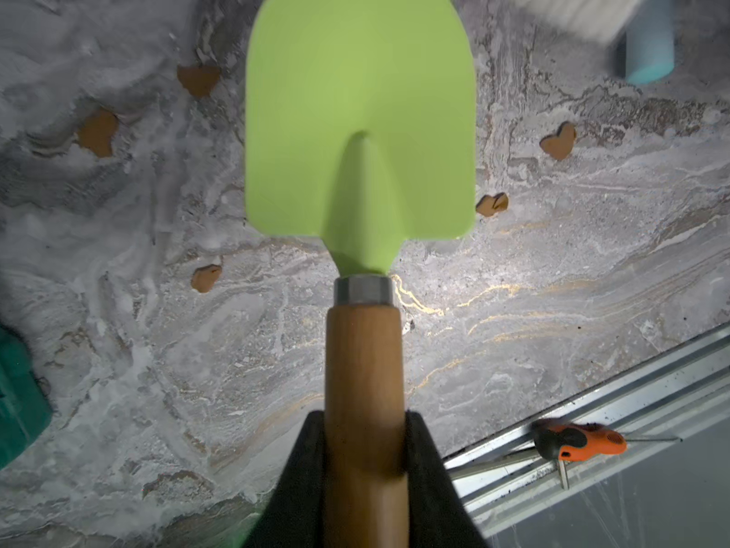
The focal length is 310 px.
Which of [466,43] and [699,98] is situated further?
[699,98]

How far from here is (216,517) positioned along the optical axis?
10.54 inches

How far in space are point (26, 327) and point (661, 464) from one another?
0.557m

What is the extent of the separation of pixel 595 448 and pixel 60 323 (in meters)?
0.434

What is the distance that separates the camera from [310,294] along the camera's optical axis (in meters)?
0.237

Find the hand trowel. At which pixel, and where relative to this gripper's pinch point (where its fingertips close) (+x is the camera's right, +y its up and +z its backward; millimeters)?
(362, 119), offset (-3, 93, -1)

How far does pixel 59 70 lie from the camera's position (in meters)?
0.191

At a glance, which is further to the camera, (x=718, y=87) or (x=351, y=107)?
(x=718, y=87)

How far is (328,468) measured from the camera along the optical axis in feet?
0.247

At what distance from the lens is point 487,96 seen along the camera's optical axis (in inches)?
8.70

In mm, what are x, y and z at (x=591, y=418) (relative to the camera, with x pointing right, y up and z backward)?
(214, -126, -289)

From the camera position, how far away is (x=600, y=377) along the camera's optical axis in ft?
0.926

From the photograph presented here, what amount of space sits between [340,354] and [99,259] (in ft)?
0.735

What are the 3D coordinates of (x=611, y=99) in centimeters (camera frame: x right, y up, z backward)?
(19.4, 12.9, -23.1)

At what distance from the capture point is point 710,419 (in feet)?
0.998

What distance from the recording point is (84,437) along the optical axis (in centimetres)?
24.1

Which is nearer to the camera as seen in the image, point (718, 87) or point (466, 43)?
point (466, 43)

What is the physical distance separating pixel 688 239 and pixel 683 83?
0.401ft
